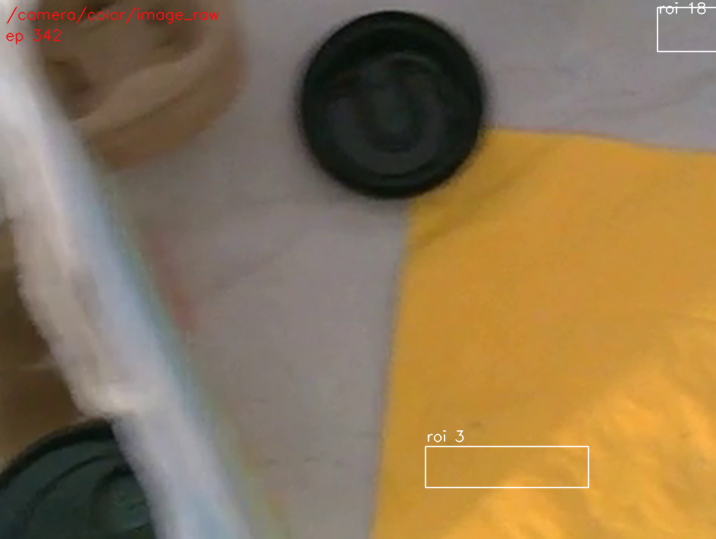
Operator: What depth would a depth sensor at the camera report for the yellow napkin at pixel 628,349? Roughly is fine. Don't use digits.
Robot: Forty-one centimetres.
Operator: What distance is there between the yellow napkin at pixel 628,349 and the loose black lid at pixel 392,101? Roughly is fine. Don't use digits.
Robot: Sixteen centimetres.
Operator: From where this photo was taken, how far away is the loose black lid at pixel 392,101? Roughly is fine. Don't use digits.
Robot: Forty-three centimetres.
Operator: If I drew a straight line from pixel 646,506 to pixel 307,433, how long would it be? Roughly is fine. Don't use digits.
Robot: Fifteen centimetres.
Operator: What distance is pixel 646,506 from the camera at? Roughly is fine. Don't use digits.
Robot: Thirty-nine centimetres.
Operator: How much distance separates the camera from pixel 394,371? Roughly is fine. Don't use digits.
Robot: Forty-one centimetres.
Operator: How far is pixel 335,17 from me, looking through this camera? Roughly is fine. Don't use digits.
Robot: Forty-five centimetres.
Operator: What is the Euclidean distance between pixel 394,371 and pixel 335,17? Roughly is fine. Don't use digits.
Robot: Eighteen centimetres.
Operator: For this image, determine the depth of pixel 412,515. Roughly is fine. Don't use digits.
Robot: Thirty-nine centimetres.
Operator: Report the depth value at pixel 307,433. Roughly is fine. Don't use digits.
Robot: Forty centimetres.
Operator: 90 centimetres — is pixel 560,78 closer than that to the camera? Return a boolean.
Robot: True
